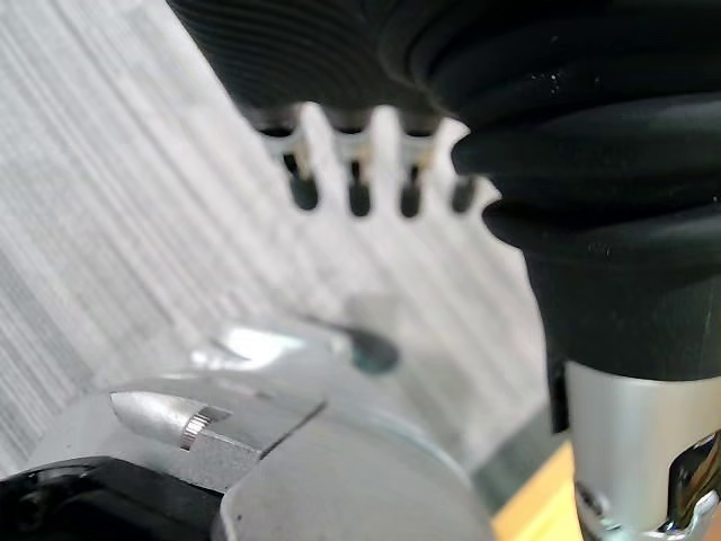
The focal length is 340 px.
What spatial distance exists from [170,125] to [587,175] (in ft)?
2.026

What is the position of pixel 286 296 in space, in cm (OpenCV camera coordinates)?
(-13.3, 2.6, 53.5)

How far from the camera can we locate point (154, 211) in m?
0.508

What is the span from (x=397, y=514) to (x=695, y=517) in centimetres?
9.9

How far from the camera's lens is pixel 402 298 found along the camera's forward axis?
577mm

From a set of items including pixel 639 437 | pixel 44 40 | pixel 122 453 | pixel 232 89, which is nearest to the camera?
pixel 639 437

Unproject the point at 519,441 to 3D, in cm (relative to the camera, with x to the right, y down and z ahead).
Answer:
(25.6, 27.6, 59.1)

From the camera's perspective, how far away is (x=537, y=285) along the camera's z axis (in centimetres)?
6.8

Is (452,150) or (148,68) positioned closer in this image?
(452,150)

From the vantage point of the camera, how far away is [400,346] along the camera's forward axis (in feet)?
1.866

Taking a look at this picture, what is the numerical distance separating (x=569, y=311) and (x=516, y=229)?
1.8cm

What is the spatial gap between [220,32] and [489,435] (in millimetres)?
643

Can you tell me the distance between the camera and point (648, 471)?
0.063m

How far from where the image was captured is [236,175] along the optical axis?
1.753 ft

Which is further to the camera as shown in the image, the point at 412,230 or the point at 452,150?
the point at 412,230

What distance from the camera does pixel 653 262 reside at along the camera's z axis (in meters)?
0.050

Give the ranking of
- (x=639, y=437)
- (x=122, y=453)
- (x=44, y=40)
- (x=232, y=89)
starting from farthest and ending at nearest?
(x=44, y=40) > (x=122, y=453) > (x=232, y=89) > (x=639, y=437)

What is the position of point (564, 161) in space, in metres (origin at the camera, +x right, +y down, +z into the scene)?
(0.028, -0.017, 0.050)

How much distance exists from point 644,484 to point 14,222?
69.2 cm

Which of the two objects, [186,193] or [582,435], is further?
[186,193]

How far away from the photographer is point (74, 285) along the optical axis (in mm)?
482

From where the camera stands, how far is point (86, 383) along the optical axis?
1.561 ft

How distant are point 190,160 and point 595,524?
1.975ft
